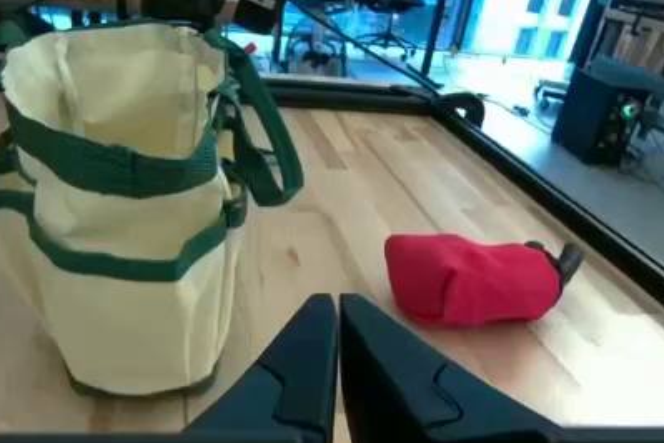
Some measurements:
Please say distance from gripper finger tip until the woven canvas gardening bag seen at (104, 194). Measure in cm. 12.5 cm
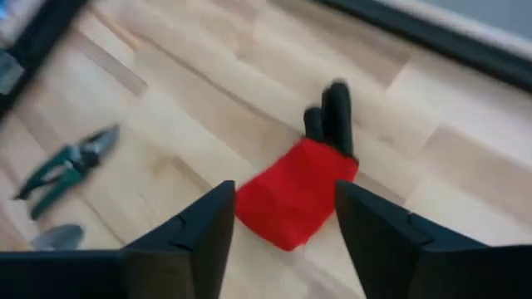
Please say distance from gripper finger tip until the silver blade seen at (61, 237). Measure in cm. 35.7 cm
